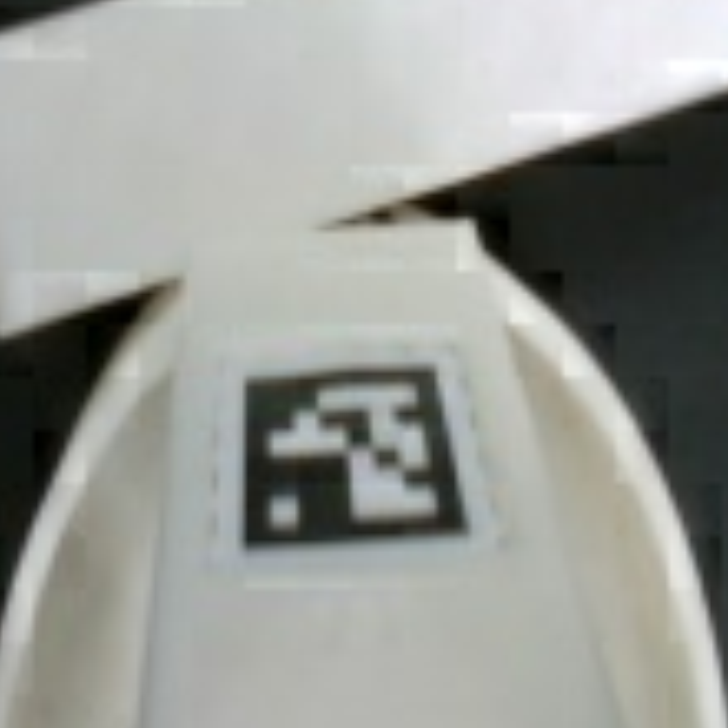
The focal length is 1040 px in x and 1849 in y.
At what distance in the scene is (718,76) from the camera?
13.6 cm

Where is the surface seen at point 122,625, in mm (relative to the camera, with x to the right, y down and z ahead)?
(-36, 22, 156)

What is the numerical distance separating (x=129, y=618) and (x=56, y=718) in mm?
14

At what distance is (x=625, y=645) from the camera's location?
0.163 meters

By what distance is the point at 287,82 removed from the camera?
12.8 cm

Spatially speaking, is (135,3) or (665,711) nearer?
(135,3)

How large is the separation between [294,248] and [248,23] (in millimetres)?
17

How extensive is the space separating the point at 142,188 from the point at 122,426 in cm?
1.9

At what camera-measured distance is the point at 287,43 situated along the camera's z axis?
12.7 cm

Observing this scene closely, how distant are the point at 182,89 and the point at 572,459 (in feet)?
0.206

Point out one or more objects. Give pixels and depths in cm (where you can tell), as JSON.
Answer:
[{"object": "white bar", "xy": [486, 16], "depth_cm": 13.1}, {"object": "tagged leg", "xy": [354, 579]}]

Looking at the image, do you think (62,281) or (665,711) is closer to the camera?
(62,281)

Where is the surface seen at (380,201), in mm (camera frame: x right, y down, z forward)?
(2, -12, 132)

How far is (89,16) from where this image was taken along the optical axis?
124 millimetres

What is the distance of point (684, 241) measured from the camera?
6.67 inches

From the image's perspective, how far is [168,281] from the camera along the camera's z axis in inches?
5.59

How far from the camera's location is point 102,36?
4.88 inches

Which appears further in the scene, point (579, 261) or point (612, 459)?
point (579, 261)
